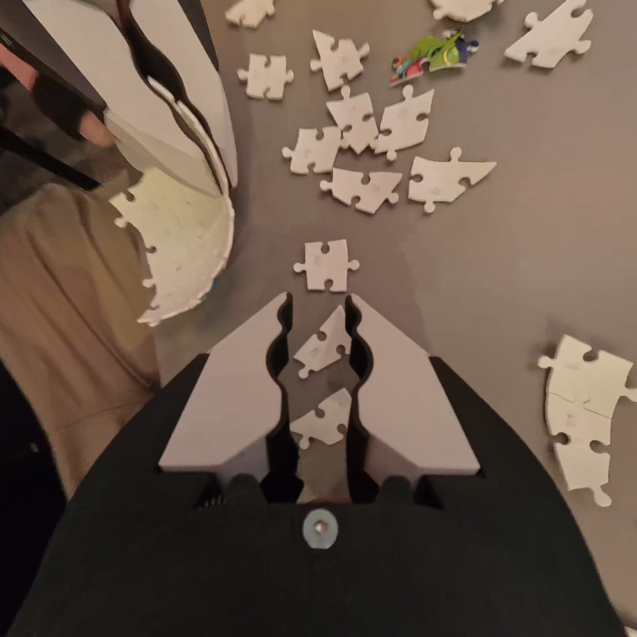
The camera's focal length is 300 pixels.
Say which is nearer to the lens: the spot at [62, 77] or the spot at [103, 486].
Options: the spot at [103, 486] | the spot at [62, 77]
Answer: the spot at [103, 486]
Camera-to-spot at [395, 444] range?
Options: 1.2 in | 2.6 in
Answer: 2.6 in
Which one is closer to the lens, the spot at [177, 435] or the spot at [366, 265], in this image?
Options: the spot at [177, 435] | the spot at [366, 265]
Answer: the spot at [177, 435]
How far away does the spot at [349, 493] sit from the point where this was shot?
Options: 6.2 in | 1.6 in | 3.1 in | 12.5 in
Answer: 6.2 in
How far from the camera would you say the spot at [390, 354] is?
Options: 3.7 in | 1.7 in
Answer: 3.7 in
